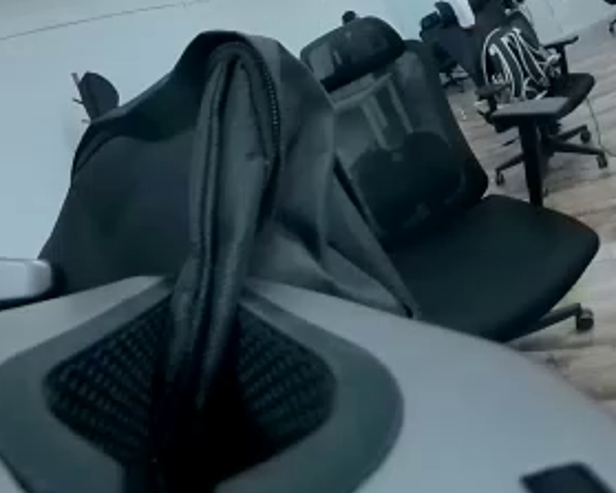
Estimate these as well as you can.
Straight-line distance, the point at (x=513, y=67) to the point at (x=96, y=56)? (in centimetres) It comes to 243.2 centimetres.
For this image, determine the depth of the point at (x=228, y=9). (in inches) Maybe 93.9 inches.
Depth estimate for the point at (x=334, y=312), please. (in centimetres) The depth is 9.8 centimetres.
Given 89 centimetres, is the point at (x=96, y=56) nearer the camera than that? No
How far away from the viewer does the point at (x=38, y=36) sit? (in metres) Maybe 1.251 metres.
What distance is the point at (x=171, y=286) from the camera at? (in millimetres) About 101 millimetres.
